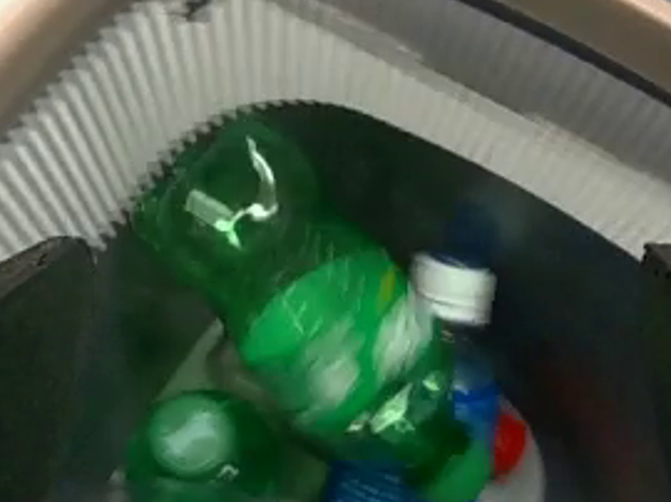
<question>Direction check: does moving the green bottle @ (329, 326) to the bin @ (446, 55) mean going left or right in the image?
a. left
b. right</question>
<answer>b. right</answer>
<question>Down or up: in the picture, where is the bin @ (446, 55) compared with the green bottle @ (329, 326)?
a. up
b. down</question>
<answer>a. up</answer>
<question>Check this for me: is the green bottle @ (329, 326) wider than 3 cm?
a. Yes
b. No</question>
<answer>a. Yes</answer>
